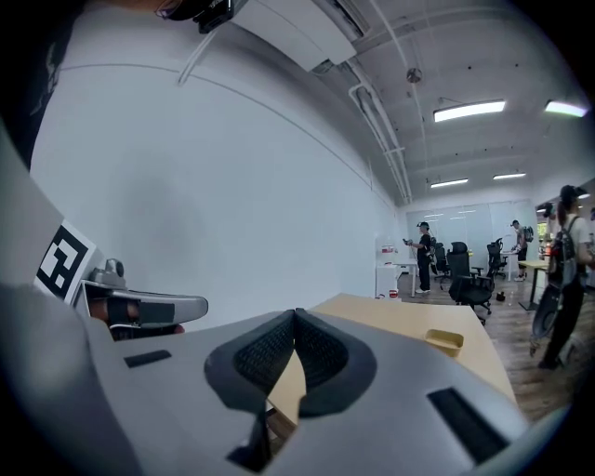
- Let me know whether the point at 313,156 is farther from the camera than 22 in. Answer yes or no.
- yes
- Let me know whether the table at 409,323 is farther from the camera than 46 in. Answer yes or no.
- no
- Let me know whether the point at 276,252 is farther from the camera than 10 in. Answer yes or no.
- yes
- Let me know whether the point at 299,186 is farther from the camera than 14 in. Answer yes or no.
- yes
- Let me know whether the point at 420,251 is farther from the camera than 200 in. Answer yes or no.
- no
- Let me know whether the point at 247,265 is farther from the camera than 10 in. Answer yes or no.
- yes
